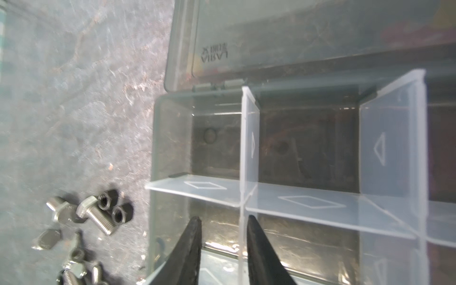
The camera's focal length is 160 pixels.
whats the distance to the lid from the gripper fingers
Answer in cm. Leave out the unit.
14.8

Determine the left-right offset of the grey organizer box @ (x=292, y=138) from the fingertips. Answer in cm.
right: 5.8

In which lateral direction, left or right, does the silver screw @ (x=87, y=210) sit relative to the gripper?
left

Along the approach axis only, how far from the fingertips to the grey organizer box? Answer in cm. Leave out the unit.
5.6

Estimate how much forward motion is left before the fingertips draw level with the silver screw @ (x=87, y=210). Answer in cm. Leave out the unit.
7.6

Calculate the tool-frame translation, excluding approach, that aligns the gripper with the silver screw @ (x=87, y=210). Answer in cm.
left: 16.5, then down: 7.6

